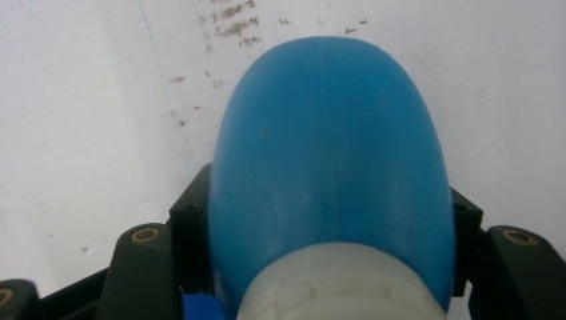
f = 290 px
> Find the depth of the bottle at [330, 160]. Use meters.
0.070 meters
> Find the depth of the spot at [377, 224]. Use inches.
2.6 inches
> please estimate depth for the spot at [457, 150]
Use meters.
0.215 meters
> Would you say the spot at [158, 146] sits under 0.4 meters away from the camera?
Yes
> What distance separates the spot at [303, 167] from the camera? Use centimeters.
7.0 centimeters
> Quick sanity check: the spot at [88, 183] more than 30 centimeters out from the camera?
No
